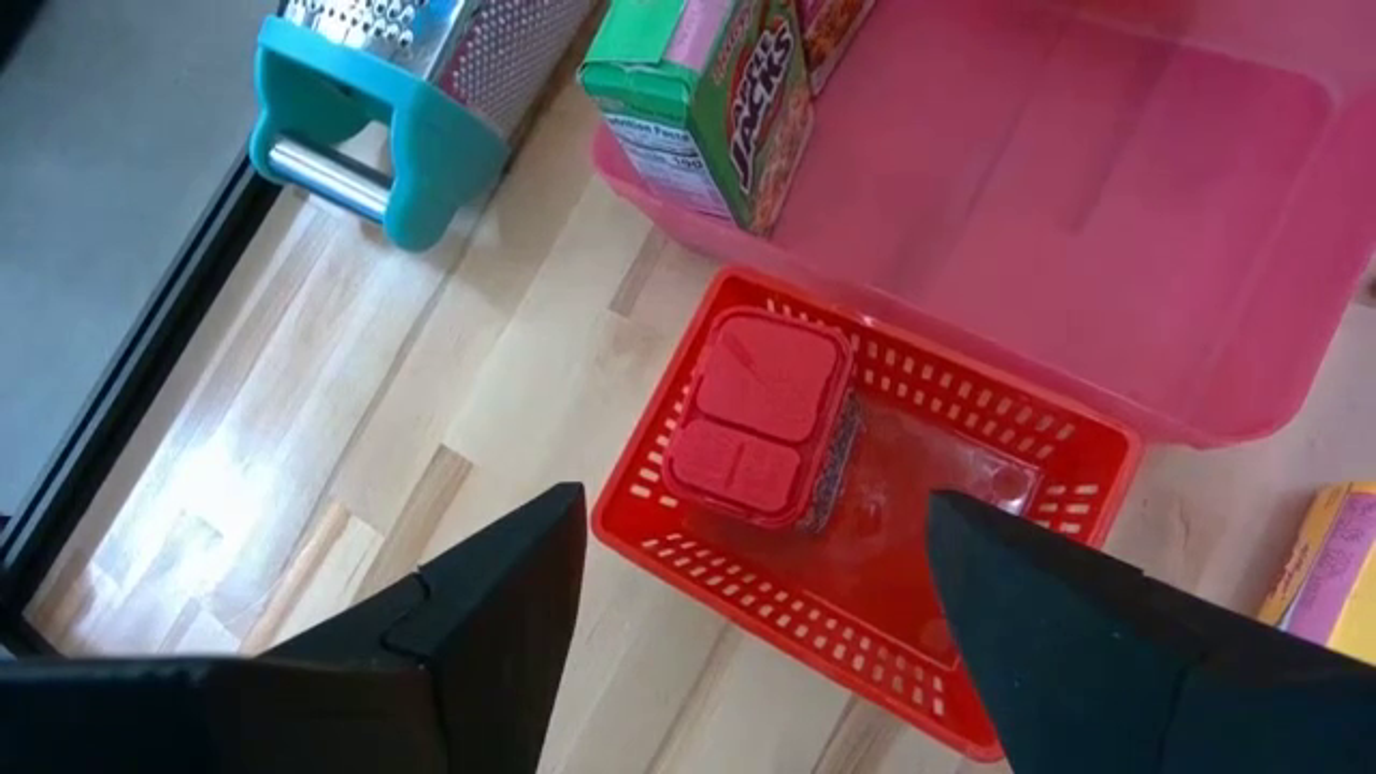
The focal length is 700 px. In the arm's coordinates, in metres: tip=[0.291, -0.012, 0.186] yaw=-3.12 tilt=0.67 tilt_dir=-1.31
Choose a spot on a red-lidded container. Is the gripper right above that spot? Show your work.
Red-lidded container: at (749, 416)
Spot straight below the gripper: (807, 573)
Gap right in the image ~ -0.012 m
Gap up in the image ~ 0.043 m
Image right, in the arm's axes = (cos(yaw), sin(yaw)) = (cos(-3.12), sin(-3.12)) = (-1.000, -0.022)
Image up, in the arm's axes = (-sin(yaw), cos(yaw)) = (0.022, -1.000)
Move = gap right * image right + gap up * image up = -0.012 * (-1.000, -0.022) + 0.043 * (0.022, -1.000) = (0.013, -0.043) m
Target = tip + move = (0.291, -0.012) + (0.013, -0.043) = (0.304, -0.055) m
Distance to move = sqrt(0.013**2 + (-0.043)**2) = 0.045 m
Lined up (within 0.02 m)? 0.045 >= 0.02, so no
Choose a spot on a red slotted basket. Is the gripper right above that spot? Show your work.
Red slotted basket: at (861, 514)
Spot straight below the gripper: (807, 573)
Gap right in the image ~ 0.022 m
Gap up in the image ~ 0.022 m
Image right, in the arm's axes = (cos(yaw), sin(yaw)) = (cos(-3.12), sin(-3.12)) = (-1.000, -0.022)
Image up, in the arm's axes = (-sin(yaw), cos(yaw)) = (0.022, -1.000)
Move = gap right * image right + gap up * image up = 0.022 * (-1.000, -0.022) + 0.022 * (0.022, -1.000) = (-0.022, -0.022) m
Target = tip + move = (0.291, -0.012) + (-0.022, -0.022) = (0.269, -0.034) m
Distance to move = sqrt((-0.022)**2 + (-0.022)**2) = 0.031 m
Lined up (within 0.02 m)? 0.031 >= 0.02, so no
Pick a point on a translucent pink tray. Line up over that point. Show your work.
Translucent pink tray: at (1076, 194)
Spot straight below the gripper: (807, 573)
Gap right in the image ~ 0.120 m
Gap up in the image ~ 0.150 m
Image right, in the arm's axes = (cos(yaw), sin(yaw)) = (cos(-3.12), sin(-3.12)) = (-1.000, -0.022)
Image up, in the arm's axes = (-sin(yaw), cos(yaw)) = (0.022, -1.000)
Move = gap right * image right + gap up * image up = 0.120 * (-1.000, -0.022) + 0.150 * (0.022, -1.000) = (-0.117, -0.153) m
Target = tip + move = (0.291, -0.012) + (-0.117, -0.153) = (0.174, -0.165) m
Distance to move = sqrt((-0.117)**2 + (-0.153)**2) = 0.193 m
Lined up before moving (within 0.02 m)? 0.193 >= 0.02, so no
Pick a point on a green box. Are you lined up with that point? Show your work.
Green box: at (721, 108)
Spot straight below the gripper: (807, 573)
Gap right in the image ~ -0.017 m
Gap up in the image ~ 0.142 m
Image right, in the arm's axes = (cos(yaw), sin(yaw)) = (cos(-3.12), sin(-3.12)) = (-1.000, -0.022)
Image up, in the arm's axes = (-sin(yaw), cos(yaw)) = (0.022, -1.000)
Move = gap right * image right + gap up * image up = -0.017 * (-1.000, -0.022) + 0.142 * (0.022, -1.000) = (0.020, -0.142) m
Target = tip + move = (0.291, -0.012) + (0.020, -0.142) = (0.311, -0.154) m
Distance to move = sqrt(0.020**2 + (-0.142)**2) = 0.143 m
Lined up (within 0.02 m)? 0.143 >= 0.02, so no
